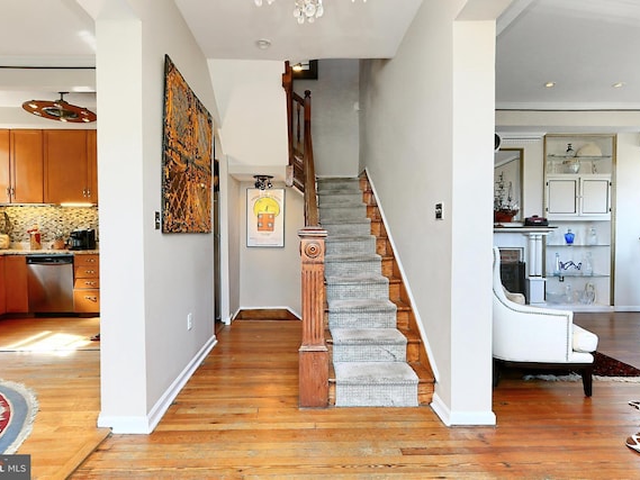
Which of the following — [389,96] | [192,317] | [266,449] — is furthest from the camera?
[389,96]

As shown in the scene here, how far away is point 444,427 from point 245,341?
93.8 inches

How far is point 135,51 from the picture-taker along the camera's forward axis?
2.03 meters

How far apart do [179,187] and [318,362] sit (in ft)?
5.35

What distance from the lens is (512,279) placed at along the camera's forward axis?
210 inches

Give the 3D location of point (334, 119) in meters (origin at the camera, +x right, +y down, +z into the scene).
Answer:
(0.23, -1.96, 5.78)

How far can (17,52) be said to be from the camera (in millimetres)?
3211

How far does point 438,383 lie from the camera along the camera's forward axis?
2449mm

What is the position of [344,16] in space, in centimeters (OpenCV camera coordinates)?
(19, -174, 275)

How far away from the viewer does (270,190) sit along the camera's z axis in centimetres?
568

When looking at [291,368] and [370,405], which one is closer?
[370,405]

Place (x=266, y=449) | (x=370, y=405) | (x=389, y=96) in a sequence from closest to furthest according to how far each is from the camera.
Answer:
(x=266, y=449) → (x=370, y=405) → (x=389, y=96)

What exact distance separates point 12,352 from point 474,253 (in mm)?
4324

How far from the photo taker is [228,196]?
15.9 feet

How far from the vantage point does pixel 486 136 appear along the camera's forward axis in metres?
2.20

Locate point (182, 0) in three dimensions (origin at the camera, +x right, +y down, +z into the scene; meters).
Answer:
(-0.98, -1.71, 2.51)

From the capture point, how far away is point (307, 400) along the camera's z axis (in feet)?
7.99

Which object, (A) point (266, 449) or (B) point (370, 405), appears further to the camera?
(B) point (370, 405)

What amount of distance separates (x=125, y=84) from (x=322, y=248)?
1.57 meters

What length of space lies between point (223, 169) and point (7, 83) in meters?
2.27

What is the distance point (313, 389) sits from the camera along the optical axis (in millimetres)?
2439

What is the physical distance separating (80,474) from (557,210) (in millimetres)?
6398

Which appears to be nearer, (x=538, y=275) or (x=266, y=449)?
(x=266, y=449)
